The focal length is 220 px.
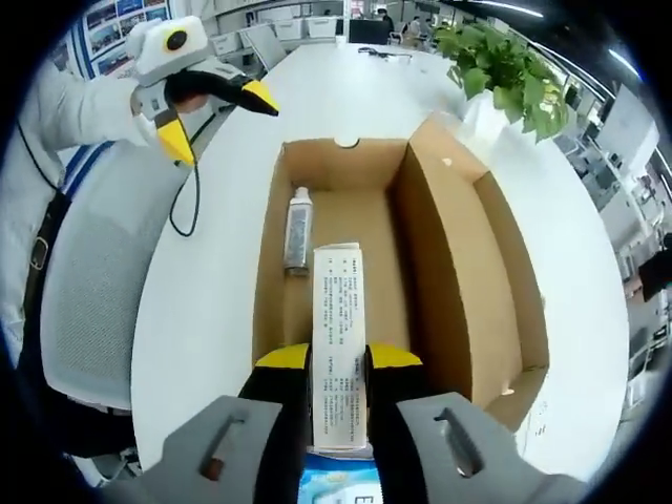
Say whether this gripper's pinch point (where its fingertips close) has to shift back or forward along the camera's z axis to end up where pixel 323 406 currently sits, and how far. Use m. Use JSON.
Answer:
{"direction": "back", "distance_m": 0.038}

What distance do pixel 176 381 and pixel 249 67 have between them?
293.6cm

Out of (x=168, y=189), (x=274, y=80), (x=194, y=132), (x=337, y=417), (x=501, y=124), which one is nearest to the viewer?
(x=337, y=417)

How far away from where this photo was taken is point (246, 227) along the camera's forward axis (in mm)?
284

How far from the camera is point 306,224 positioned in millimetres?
247

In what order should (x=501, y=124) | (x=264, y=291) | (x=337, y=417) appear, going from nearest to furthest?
(x=337, y=417) → (x=264, y=291) → (x=501, y=124)

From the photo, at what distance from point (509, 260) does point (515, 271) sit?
0.017m

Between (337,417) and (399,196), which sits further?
(399,196)

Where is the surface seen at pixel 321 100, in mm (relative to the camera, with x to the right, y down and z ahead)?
(-40, -375, 468)

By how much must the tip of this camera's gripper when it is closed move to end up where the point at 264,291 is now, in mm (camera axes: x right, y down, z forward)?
(-70, -21, 40)

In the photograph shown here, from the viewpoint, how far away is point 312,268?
251 millimetres

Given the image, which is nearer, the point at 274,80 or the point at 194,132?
the point at 274,80

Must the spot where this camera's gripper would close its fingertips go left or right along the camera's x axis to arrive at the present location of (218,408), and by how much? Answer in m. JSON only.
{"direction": "left", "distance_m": 0.050}

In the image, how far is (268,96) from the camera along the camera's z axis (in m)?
0.164

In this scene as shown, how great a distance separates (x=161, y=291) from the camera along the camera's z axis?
0.236 meters

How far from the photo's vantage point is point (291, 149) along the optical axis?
0.238 m

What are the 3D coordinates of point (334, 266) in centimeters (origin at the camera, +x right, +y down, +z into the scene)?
(-0.2, 1.0, 12.2)

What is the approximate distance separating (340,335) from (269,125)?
1.508 feet

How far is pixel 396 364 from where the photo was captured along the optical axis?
0.279 feet

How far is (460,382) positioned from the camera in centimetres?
13.0

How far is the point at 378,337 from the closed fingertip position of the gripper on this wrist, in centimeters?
10.0

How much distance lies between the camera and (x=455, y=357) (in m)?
0.146

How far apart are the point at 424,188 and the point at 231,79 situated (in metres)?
0.227

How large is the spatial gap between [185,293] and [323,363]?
0.778 ft

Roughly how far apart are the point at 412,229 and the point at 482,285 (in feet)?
0.340

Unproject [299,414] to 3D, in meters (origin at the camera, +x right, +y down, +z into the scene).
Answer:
(-0.013, 0.058, 0.061)

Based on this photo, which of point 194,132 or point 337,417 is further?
point 194,132
